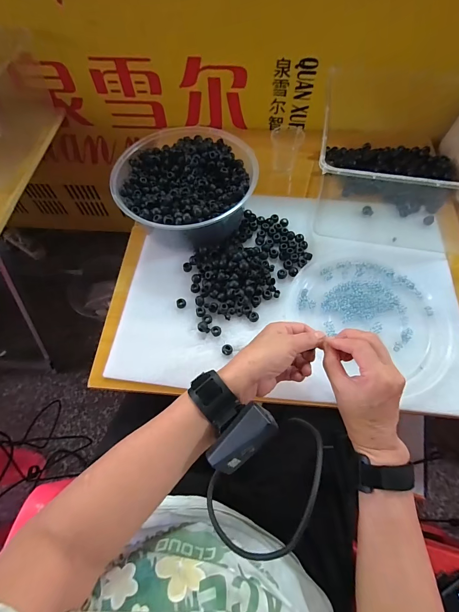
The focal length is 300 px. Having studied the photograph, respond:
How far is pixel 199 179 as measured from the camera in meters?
0.553

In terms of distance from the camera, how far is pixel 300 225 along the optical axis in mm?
573

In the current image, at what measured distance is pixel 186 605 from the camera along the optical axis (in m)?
0.289

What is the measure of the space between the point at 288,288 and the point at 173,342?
21.5cm

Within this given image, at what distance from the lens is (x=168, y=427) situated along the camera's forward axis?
0.312 metres

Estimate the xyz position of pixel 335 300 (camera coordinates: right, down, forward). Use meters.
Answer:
(0.176, -0.010, 0.501)

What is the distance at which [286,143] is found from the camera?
64.2 centimetres

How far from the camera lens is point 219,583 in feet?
0.979

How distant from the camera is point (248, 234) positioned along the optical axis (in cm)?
56.8

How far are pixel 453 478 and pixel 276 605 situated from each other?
0.808 meters

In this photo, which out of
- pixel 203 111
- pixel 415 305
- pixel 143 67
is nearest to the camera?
pixel 415 305

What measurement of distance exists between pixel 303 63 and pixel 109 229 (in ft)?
3.309

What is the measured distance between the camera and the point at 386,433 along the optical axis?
334 mm

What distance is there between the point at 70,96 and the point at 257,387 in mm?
822

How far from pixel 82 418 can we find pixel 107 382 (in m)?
0.712

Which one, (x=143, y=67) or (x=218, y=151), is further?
(x=143, y=67)

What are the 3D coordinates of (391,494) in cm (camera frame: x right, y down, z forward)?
(17.1, 19.8, 31.7)

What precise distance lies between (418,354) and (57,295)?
1143mm

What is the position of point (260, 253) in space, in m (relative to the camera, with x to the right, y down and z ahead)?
(0.056, -0.094, 0.541)

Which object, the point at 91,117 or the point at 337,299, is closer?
the point at 337,299

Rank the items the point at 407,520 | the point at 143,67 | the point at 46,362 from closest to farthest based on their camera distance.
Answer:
the point at 407,520 → the point at 143,67 → the point at 46,362

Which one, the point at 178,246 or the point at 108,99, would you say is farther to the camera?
the point at 108,99

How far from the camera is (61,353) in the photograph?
1.123 meters
